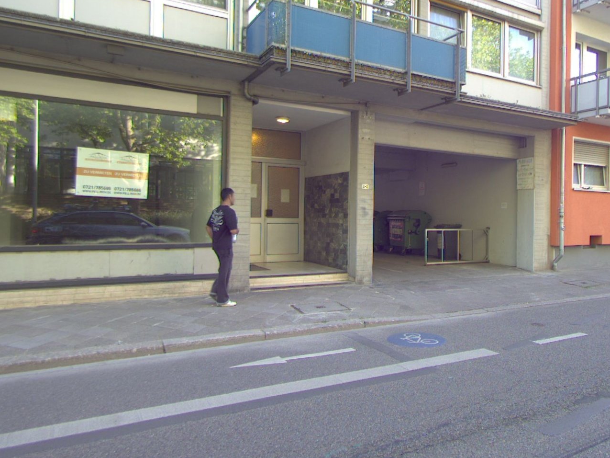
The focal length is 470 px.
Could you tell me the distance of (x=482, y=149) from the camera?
37.7 feet

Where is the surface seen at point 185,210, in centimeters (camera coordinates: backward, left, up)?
(-1126, 272, 42)

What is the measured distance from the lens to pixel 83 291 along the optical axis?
300 inches

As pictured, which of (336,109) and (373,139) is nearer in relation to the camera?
(336,109)

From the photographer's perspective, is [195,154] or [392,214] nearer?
[195,154]

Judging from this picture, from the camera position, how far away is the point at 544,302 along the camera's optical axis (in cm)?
818

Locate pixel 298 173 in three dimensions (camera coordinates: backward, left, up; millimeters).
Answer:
(-11522, 146, 1312)

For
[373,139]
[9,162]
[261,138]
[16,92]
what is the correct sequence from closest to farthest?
[16,92], [373,139], [261,138], [9,162]

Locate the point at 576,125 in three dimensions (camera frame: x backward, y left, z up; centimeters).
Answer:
(-1191, -731, 268)

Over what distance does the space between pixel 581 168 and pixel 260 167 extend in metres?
9.14

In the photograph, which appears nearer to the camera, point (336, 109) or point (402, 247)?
point (336, 109)

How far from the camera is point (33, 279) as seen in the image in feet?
24.1

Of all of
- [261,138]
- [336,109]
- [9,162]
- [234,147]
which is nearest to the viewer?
[234,147]

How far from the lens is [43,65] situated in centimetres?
720

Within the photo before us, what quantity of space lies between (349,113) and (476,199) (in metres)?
5.95

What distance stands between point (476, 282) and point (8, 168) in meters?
11.0

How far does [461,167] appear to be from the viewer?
14017 millimetres

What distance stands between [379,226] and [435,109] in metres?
6.76

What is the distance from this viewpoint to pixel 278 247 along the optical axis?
11450 mm

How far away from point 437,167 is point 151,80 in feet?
32.6

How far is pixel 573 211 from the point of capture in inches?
472

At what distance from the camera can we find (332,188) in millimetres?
9996

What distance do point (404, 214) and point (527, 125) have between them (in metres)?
4.80
